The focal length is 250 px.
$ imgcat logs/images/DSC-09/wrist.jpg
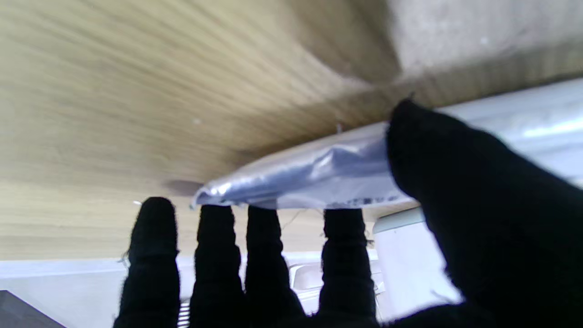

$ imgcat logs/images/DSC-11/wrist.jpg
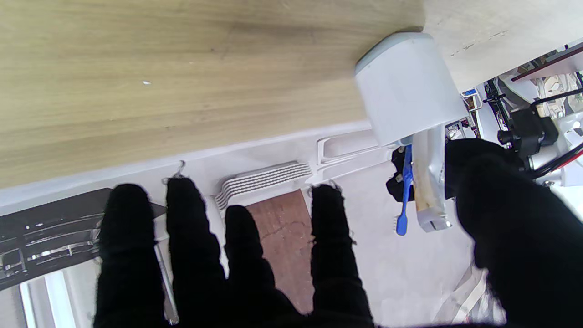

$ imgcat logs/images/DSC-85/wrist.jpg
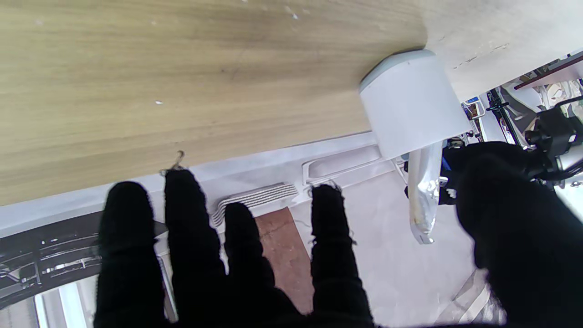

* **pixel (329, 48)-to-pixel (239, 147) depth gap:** 24cm.
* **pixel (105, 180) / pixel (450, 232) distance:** 103cm.
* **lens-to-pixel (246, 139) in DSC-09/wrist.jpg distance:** 9cm.
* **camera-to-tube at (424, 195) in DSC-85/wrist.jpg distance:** 27cm.
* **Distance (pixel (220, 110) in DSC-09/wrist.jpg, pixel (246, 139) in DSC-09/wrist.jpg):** 2cm.
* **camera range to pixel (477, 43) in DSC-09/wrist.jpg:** 6cm.
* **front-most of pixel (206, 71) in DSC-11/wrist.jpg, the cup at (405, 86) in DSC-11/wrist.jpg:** Pixel (206, 71) in DSC-11/wrist.jpg.
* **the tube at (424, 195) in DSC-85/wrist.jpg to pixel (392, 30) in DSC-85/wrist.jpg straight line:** 17cm.
